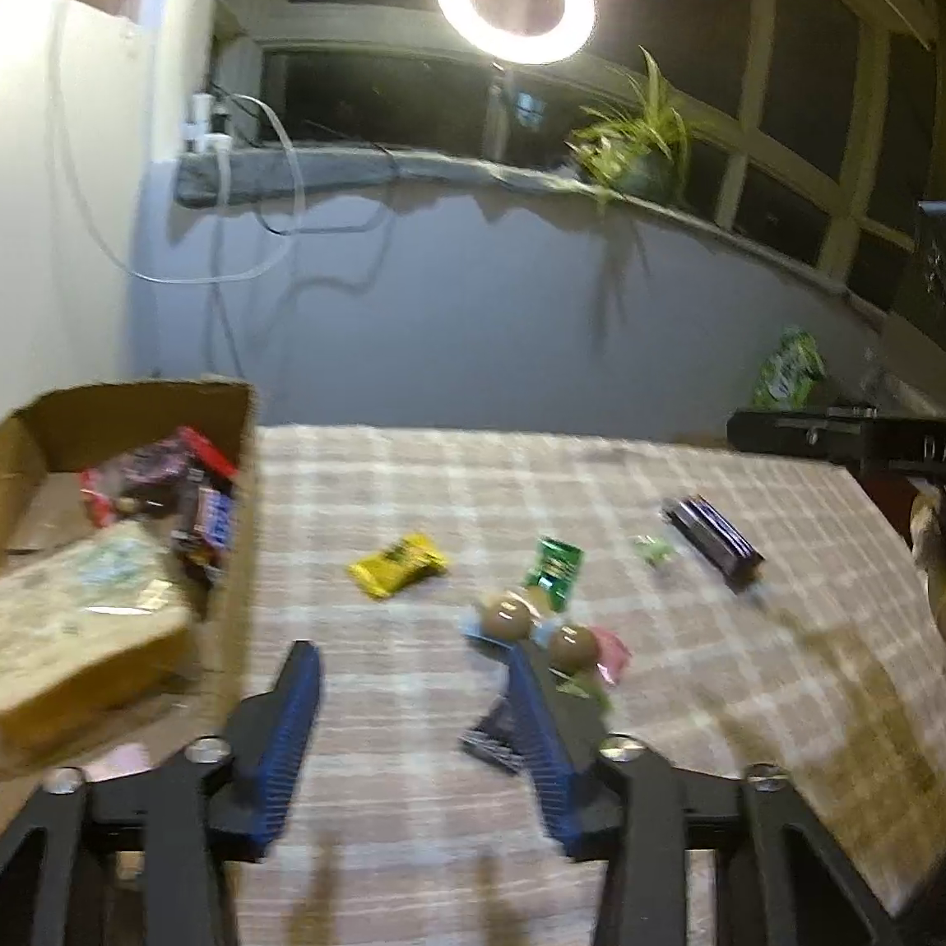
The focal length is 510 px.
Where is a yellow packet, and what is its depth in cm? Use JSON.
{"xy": [413, 560], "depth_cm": 25.8}
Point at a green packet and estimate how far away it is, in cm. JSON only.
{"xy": [554, 572], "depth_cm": 27.0}
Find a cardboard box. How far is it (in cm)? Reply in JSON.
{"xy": [70, 430], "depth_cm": 27.1}
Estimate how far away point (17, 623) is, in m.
0.162
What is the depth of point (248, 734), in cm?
8.1
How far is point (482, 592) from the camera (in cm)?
26.0
